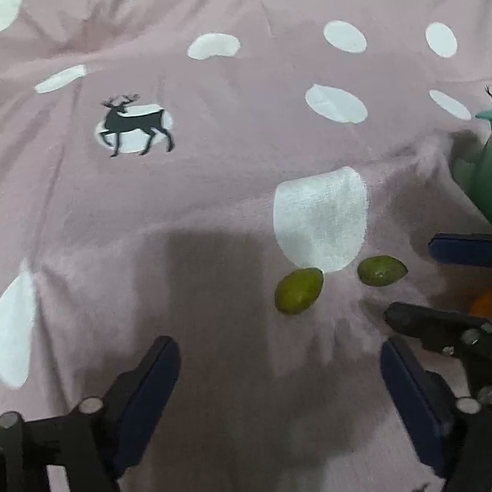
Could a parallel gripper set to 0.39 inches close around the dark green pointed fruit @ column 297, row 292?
no
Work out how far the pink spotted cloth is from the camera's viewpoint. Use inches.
13.0 inches
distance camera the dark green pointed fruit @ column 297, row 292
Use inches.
6.5 inches
